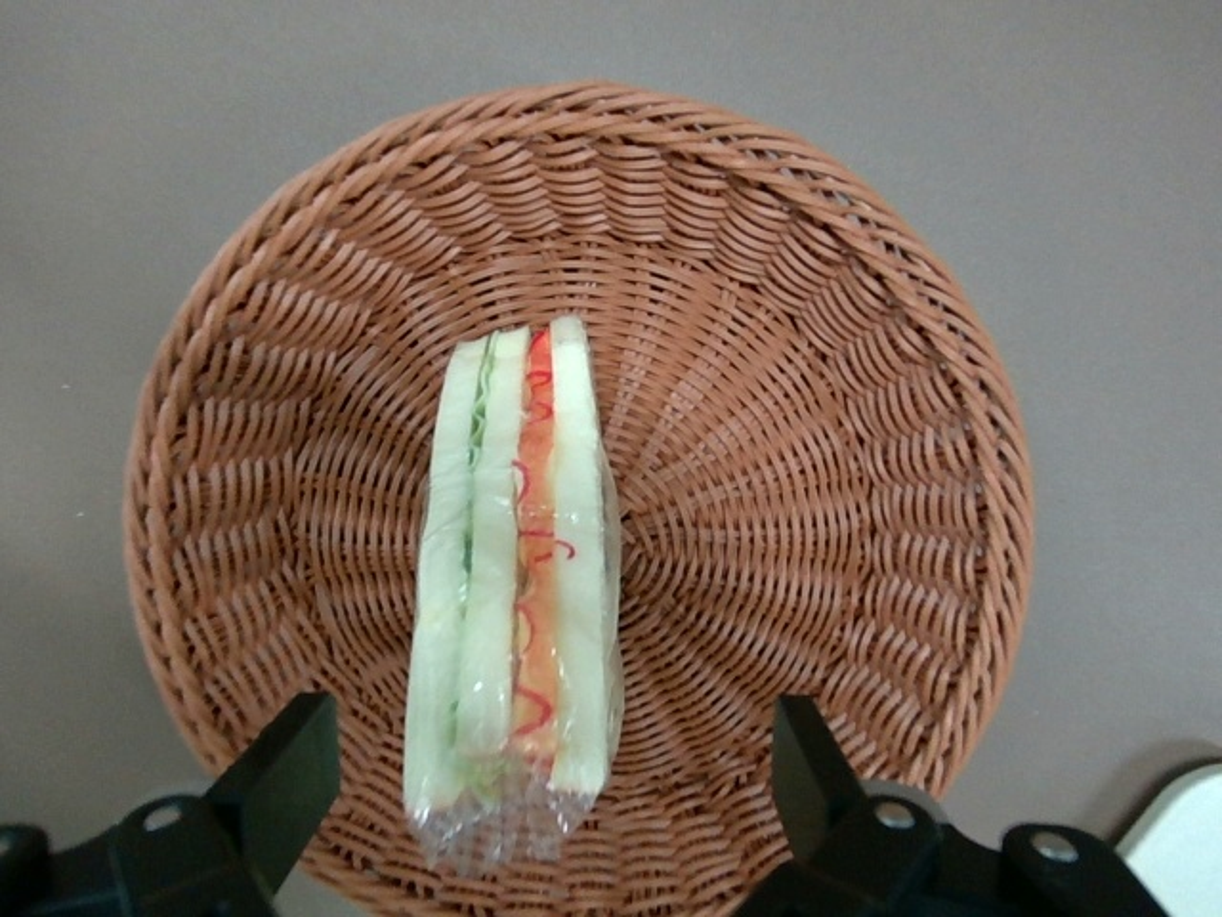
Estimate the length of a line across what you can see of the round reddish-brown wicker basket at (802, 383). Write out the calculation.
True size ≈ 28.9 cm
Opposite edges: (125, 500), (1032, 500)
Apparent size = 1032 - 125 = 907 px
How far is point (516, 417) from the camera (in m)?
0.22
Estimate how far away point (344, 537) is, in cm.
28.2
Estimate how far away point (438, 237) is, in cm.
25.3
